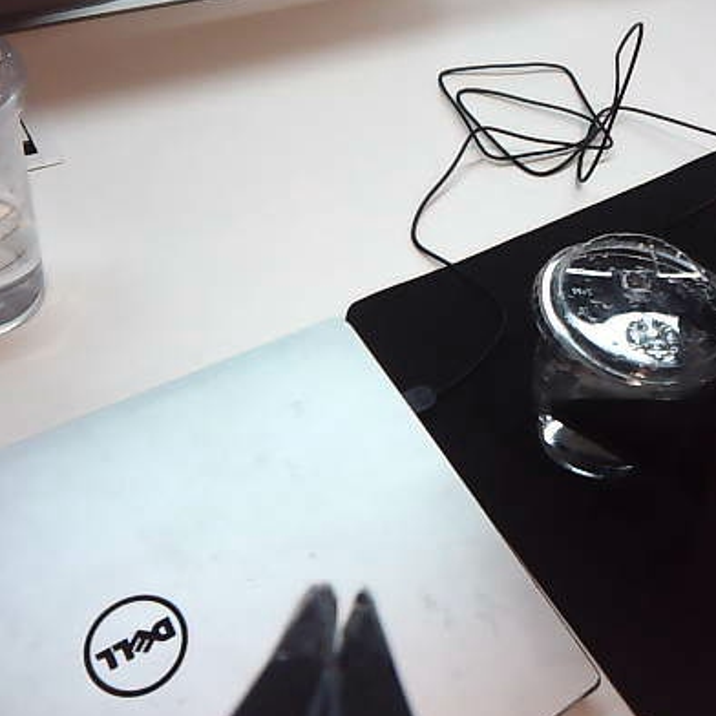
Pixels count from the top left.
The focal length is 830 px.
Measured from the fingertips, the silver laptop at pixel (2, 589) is 0.32 m away.
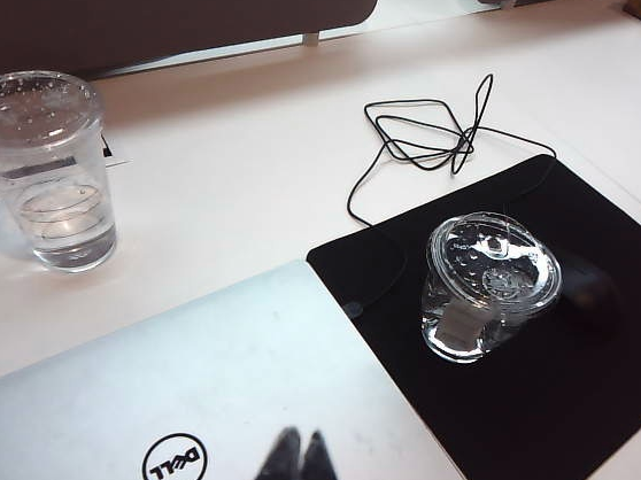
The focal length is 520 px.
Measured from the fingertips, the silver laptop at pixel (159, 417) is 0.31 m away.
